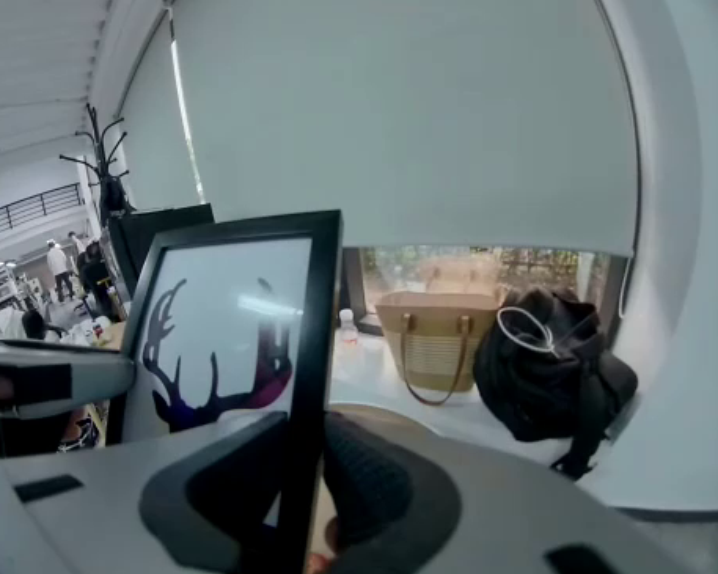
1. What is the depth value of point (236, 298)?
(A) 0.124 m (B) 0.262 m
(A)
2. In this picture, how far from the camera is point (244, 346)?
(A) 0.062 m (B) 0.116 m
(B)
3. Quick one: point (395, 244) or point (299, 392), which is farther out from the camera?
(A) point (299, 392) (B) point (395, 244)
(B)
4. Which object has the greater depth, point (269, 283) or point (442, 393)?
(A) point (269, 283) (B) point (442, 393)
(B)
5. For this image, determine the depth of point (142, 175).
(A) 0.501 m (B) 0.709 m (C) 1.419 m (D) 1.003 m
(C)
